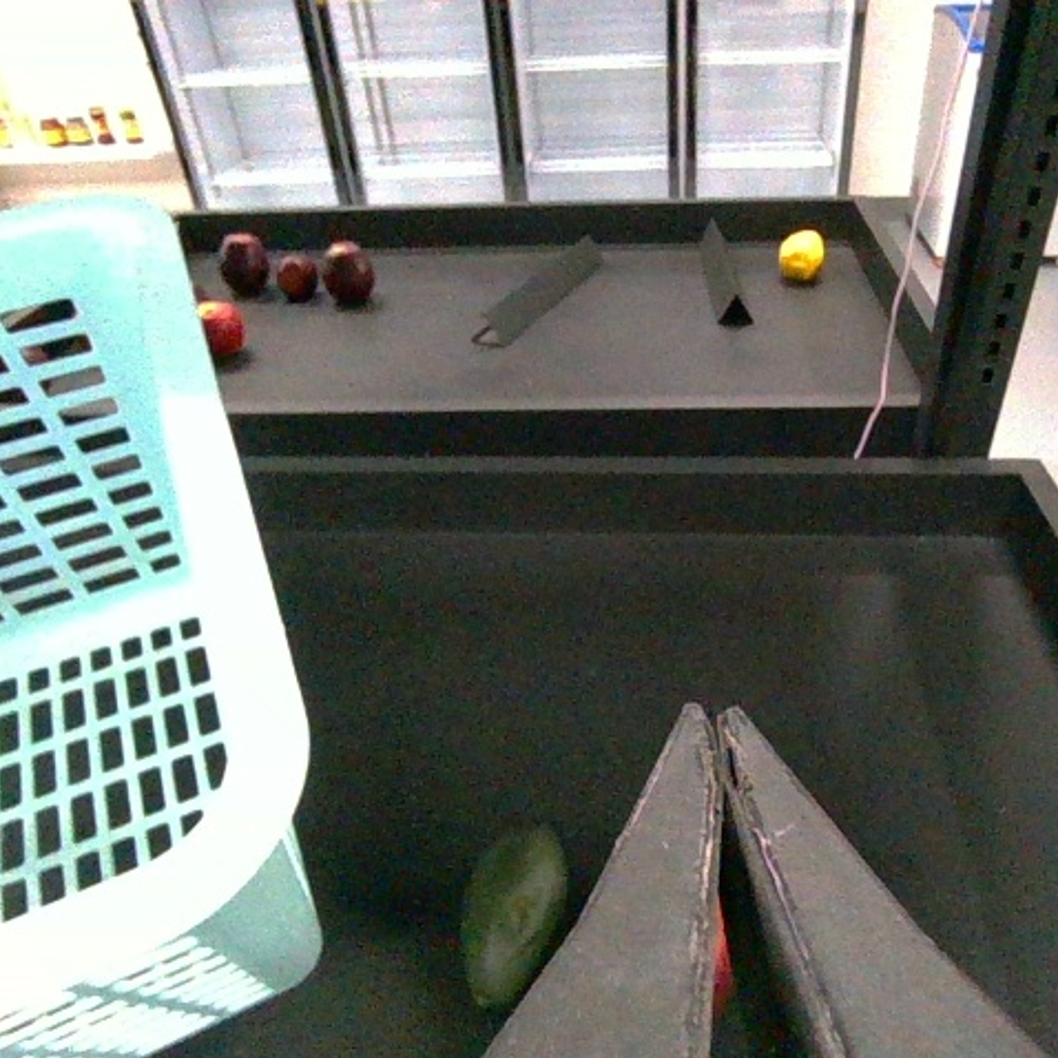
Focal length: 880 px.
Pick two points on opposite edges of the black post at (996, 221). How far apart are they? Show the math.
Physical span ≈ 7.2 cm
Edge pixels: (956, 211), (1046, 235)
Apparent span = √((1046 - 956)² + (235 - 211)²) = 93 px
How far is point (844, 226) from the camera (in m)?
1.47
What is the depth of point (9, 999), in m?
0.16
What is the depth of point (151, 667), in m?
0.41
